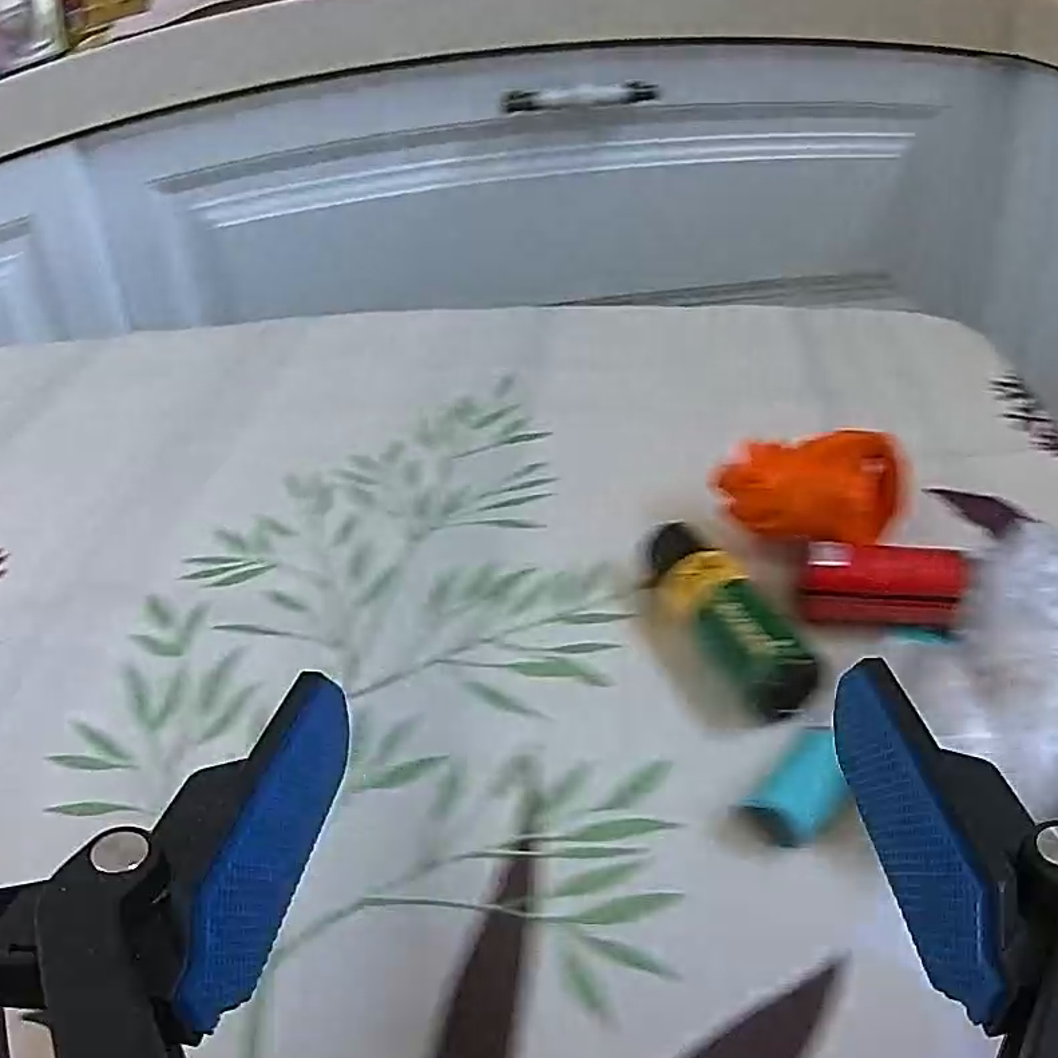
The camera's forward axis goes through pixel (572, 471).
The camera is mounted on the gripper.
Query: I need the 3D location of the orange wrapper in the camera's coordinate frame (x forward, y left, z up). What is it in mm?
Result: (242, -74, -3)
